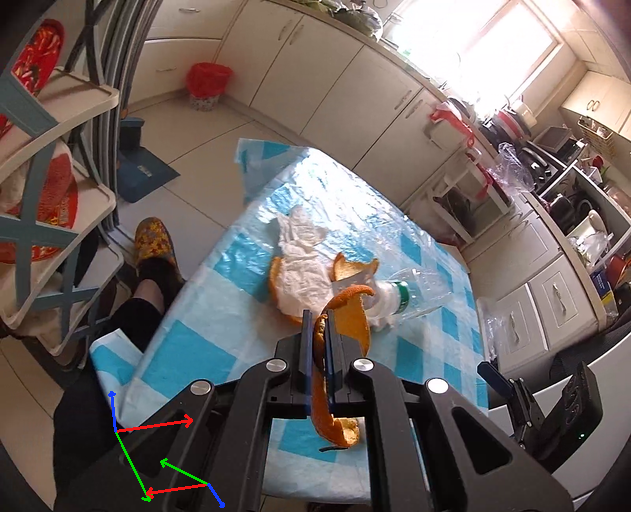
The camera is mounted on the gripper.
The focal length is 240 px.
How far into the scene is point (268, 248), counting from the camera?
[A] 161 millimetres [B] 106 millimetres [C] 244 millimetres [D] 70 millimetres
C
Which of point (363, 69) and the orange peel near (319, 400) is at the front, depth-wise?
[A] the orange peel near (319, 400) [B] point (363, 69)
A
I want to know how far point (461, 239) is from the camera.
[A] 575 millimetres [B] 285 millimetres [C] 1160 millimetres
C
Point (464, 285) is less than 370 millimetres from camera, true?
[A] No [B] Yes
A
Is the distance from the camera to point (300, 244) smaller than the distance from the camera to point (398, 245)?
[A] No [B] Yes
B
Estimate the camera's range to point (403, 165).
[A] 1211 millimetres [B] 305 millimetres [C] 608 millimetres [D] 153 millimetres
A
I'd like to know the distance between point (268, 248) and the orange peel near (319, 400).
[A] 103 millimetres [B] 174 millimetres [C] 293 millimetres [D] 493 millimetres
B
